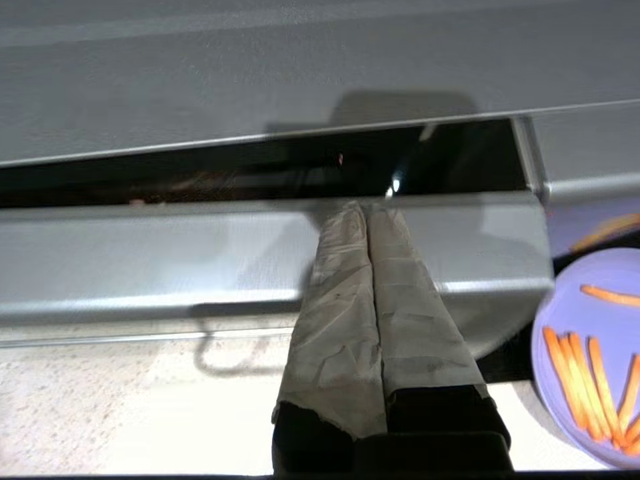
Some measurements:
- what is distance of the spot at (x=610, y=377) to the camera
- Approx. 39.9 centimetres
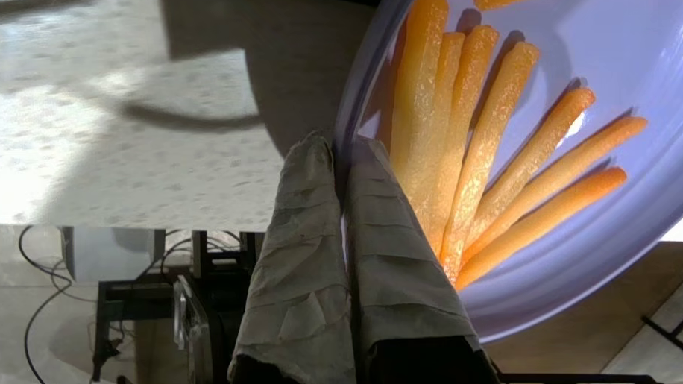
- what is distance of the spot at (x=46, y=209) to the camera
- Approx. 17.1 centimetres
